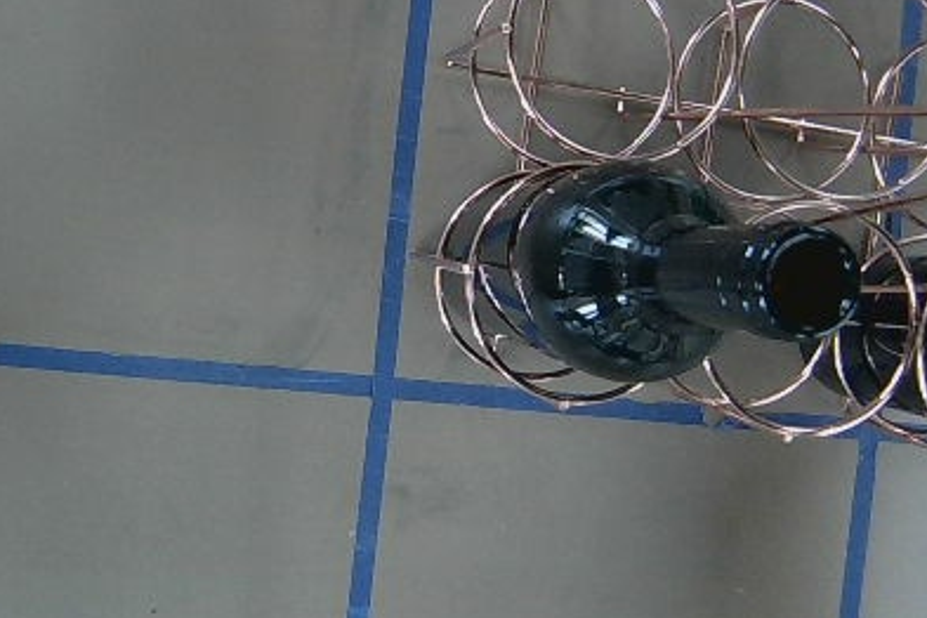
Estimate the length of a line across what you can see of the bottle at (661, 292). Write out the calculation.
Actual size ≈ 6.5 cm
Endpoints: (632, 380), (698, 183)
Size in the image = √((698 − 632)² + (380 − 183)²) = 208 px
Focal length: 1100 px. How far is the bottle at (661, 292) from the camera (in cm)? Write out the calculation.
Distance from the camera = focal length × actual size ÷ size in the image = 1100 × 6.5 ÷ 208 = 34.4 cm
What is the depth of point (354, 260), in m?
0.499
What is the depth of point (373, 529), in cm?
50.3
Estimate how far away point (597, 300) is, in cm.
33.4
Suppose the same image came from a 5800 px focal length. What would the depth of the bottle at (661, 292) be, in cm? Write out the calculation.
Distance from the camera = focal length × actual size ÷ size in the image = 5800 × 6.5 ÷ 208 = 181.2 cm
